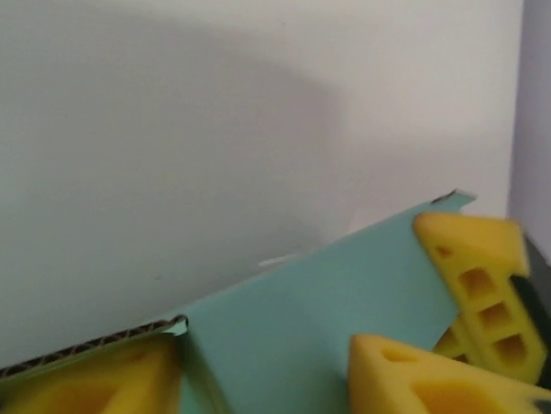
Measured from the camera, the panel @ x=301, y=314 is 10.0cm away.
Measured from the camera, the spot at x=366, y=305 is 12.1cm away.
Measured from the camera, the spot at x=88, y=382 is 7.1cm away.
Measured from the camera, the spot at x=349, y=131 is 32.7cm away.
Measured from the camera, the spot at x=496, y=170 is 62.8cm away.
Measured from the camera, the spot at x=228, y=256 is 24.6cm away.
